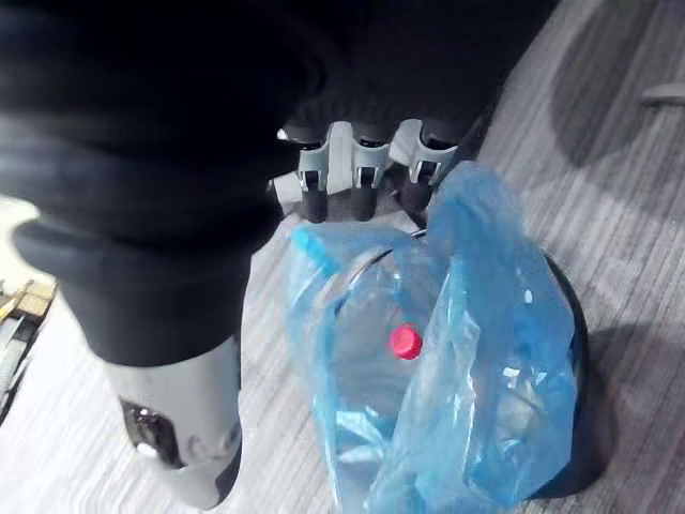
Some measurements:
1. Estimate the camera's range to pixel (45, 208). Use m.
0.046 m.
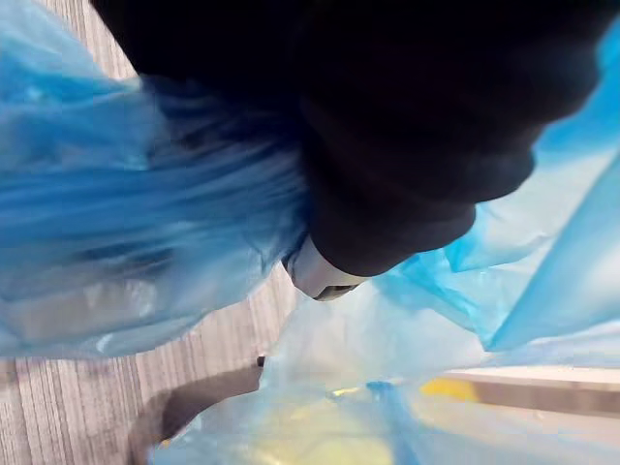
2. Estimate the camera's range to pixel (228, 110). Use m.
0.088 m.
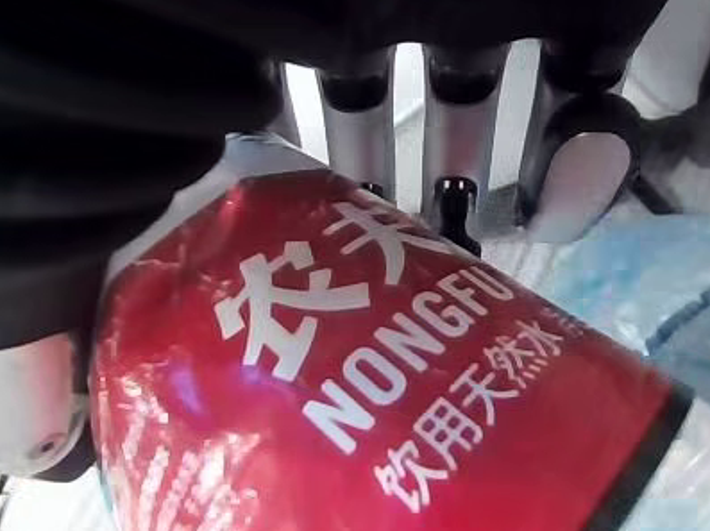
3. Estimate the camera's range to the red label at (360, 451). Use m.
0.060 m.
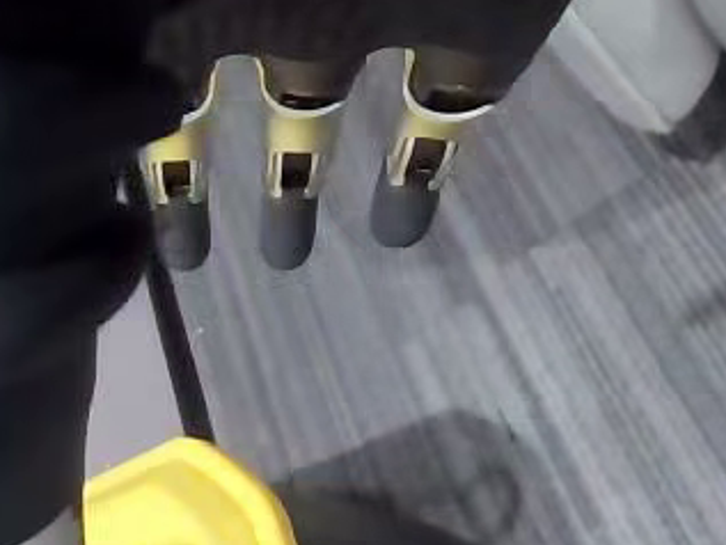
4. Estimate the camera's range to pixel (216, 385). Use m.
0.914 m.
